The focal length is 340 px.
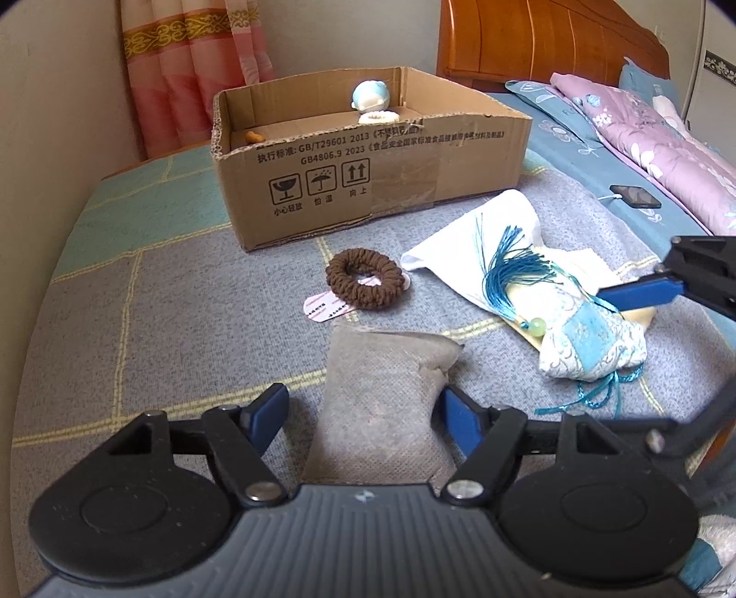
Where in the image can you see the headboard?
(552,41)

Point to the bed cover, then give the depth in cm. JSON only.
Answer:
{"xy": [137, 322], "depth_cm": 19.6}

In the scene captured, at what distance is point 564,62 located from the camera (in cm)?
94.7

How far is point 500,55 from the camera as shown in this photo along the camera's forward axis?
892 millimetres

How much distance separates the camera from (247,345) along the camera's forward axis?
186mm

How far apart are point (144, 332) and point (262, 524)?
0.625 feet

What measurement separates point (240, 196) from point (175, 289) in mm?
79

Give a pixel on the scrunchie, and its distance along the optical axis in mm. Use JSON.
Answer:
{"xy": [365, 284], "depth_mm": 212}

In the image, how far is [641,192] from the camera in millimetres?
579

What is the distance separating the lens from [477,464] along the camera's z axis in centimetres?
6.9

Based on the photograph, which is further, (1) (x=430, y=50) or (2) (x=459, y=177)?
(1) (x=430, y=50)

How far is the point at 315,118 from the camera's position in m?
0.394

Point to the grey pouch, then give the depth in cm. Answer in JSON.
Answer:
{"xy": [377, 405], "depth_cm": 13.8}

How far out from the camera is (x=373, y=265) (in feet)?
0.687

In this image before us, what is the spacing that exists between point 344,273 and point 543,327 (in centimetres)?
11.8

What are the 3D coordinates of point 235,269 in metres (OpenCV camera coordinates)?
(-0.089, -0.028, 0.225)

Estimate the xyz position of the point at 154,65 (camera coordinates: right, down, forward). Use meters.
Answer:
(-0.433, -0.504, 0.470)

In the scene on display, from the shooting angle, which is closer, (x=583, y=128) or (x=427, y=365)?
(x=427, y=365)

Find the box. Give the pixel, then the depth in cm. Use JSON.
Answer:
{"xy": [368, 161], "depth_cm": 21.8}

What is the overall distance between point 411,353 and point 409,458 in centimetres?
4.7

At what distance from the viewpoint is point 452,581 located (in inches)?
1.47

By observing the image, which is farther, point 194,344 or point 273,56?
point 273,56
